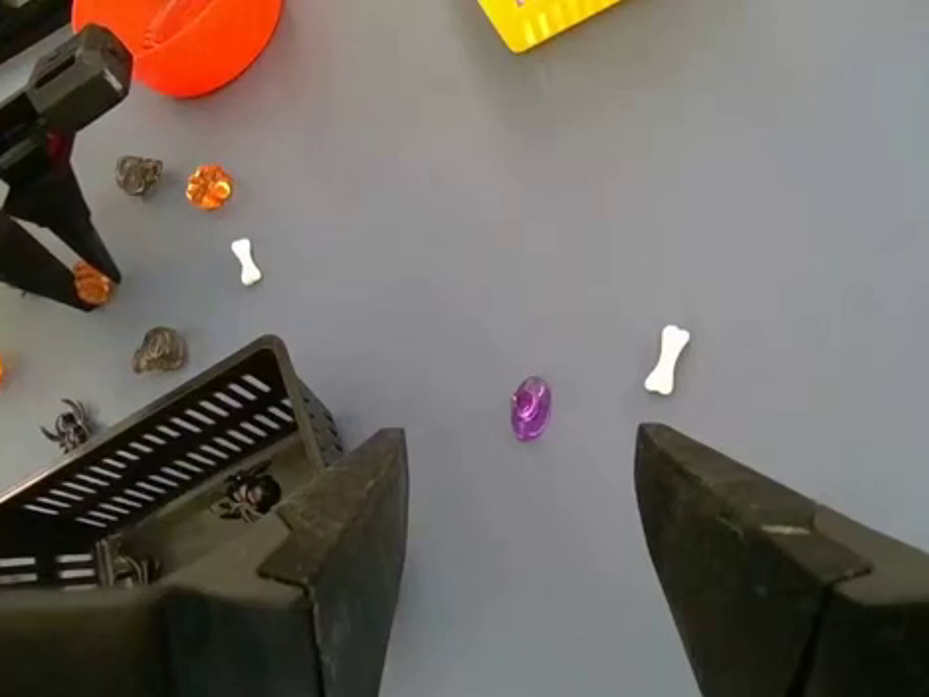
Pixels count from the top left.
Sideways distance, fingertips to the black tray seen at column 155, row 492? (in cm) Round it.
14 centimeters to the left, roughly.
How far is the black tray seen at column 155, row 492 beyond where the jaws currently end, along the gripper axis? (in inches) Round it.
That'd be 6 inches.
